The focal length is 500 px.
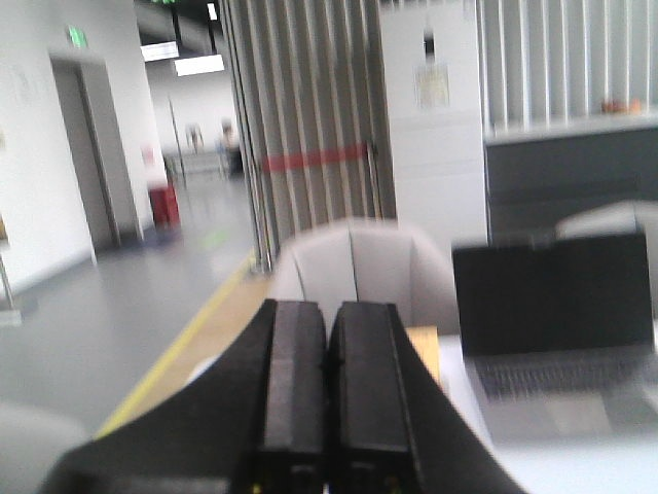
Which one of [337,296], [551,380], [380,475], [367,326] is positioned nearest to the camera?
[380,475]

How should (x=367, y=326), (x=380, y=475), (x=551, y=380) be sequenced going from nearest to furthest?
(x=380, y=475) → (x=367, y=326) → (x=551, y=380)

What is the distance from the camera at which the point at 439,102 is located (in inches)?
127.41

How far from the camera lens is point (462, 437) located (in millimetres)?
74

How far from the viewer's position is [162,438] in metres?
0.068

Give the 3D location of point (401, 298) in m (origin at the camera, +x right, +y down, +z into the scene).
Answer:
(0.173, 0.181, 1.218)

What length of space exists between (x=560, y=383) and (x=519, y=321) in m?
0.115

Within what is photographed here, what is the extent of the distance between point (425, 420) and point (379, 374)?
1.2cm

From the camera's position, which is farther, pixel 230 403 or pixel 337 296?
pixel 337 296

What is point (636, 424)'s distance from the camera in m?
0.652

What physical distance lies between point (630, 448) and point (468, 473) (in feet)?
2.307

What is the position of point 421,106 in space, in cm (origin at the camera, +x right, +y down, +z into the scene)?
(58.8, -75.8, 326.0)

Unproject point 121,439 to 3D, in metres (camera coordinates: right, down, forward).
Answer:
(-0.028, 0.029, 0.067)

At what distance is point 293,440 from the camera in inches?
2.88

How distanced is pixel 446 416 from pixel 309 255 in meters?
1.152

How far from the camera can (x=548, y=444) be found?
65.0cm

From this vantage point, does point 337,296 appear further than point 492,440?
Yes

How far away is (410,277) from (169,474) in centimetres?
117.1

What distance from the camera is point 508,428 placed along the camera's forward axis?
67.6 cm

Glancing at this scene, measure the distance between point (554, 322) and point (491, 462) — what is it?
845mm

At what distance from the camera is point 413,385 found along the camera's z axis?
0.278 feet

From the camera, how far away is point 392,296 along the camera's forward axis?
1226 millimetres

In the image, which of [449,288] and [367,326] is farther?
[449,288]
